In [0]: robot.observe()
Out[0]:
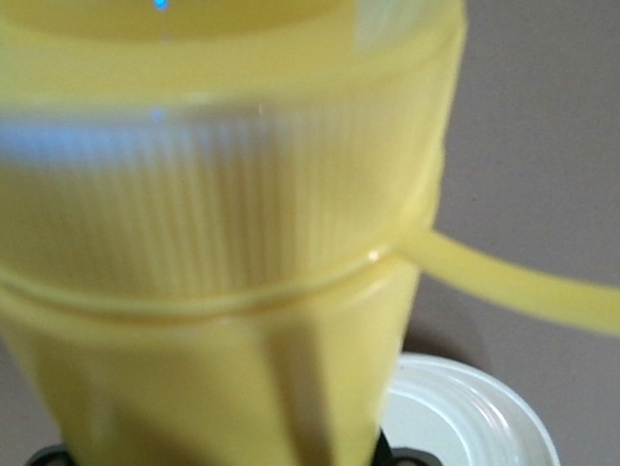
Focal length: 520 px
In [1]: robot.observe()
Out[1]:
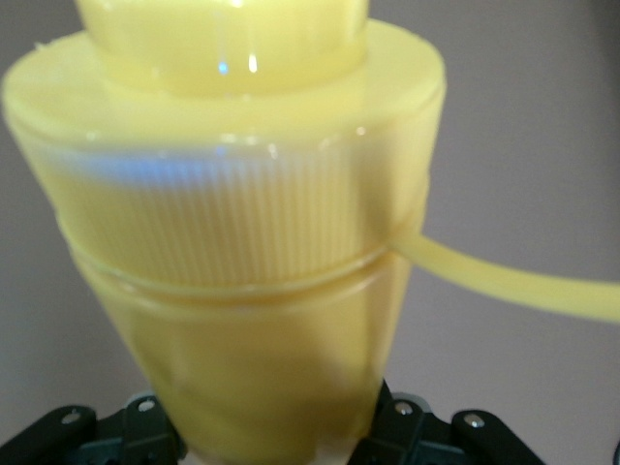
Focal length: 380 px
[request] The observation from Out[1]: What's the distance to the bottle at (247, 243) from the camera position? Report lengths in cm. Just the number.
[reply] 8.2
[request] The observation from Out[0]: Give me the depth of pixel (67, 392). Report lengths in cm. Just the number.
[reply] 9.0
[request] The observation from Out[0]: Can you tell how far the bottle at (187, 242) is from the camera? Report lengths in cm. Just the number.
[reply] 8.2
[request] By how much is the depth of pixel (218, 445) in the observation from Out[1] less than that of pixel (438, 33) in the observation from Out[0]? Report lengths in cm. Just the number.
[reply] 11.1
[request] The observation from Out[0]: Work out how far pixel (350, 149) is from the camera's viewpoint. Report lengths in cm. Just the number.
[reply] 14.9
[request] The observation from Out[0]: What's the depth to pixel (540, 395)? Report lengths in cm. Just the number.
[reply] 26.0
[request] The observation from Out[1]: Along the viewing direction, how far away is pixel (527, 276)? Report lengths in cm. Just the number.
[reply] 39.1
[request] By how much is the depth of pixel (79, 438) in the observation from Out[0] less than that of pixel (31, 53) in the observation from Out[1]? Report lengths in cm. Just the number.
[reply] 26.6
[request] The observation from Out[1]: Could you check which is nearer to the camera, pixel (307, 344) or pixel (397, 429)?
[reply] pixel (307, 344)
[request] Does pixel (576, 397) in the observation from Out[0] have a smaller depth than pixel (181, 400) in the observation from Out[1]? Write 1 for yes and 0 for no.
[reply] 0
